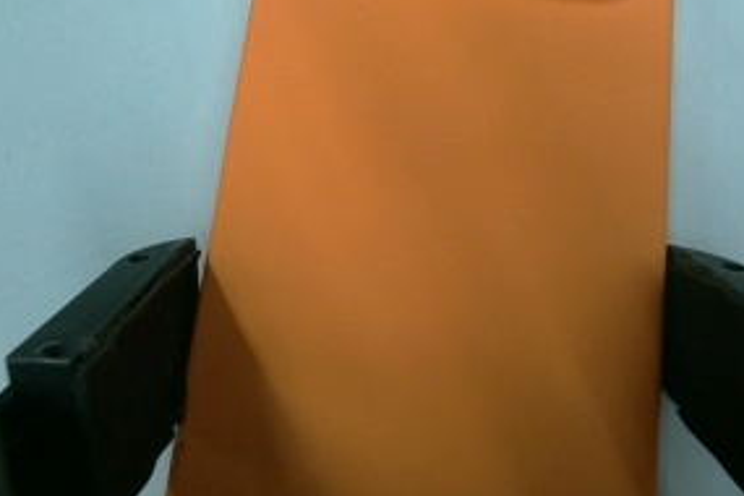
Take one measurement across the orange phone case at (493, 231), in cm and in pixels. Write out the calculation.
Actual size ≈ 6.4 cm
Opposite edges: (214, 222), (663, 237)
Size in the image = √((663 - 214)² + (237 - 222)²) = 449 px
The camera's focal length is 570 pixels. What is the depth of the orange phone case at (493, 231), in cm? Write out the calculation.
Depth = focal length × actual size / size in the image = 570 × 6.4 / 449 = 8.1 cm
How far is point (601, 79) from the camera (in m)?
0.084
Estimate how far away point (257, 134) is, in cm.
8.4
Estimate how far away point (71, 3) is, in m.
0.113
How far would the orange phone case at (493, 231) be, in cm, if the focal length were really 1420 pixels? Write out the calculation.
Depth = focal length × actual size / size in the image = 1420 × 6.4 / 449 = 20.2 cm
